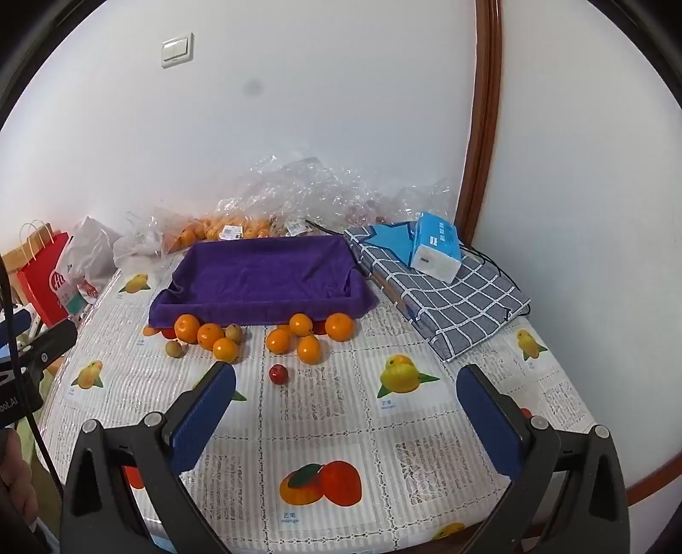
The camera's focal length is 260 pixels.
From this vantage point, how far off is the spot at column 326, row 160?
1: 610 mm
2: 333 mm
1
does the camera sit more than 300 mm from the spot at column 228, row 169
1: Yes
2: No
1
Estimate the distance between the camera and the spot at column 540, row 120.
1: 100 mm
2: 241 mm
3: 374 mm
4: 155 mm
3
